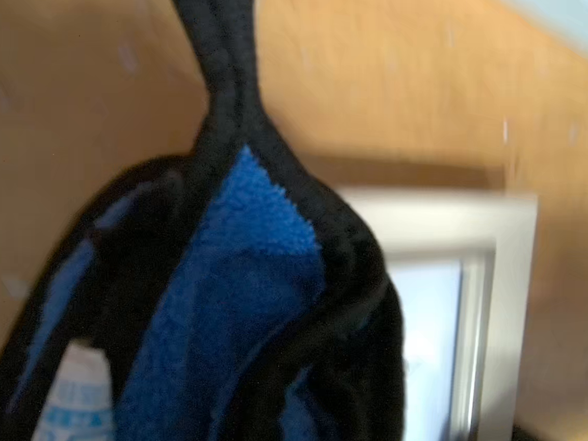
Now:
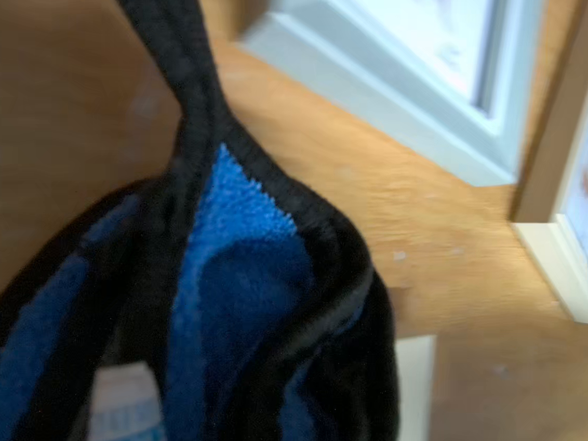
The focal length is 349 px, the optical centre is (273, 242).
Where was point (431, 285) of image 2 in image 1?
[540, 170]
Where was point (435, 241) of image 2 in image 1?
[546, 121]
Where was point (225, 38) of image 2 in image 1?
out of view
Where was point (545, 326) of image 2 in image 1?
out of view
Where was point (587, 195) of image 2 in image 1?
out of view
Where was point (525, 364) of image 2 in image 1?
out of view
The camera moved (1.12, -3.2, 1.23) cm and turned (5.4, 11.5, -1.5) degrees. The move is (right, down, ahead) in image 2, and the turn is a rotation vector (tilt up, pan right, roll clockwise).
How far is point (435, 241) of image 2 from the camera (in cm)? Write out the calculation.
In image 1: (546, 121)
Lens distortion: small, but non-square pixels can throw off triangulation
Depth ≈ 17.3 cm
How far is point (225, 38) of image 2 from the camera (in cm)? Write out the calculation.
In image 1: out of view, so can't triangulate
Depth ≈ 10.5 cm
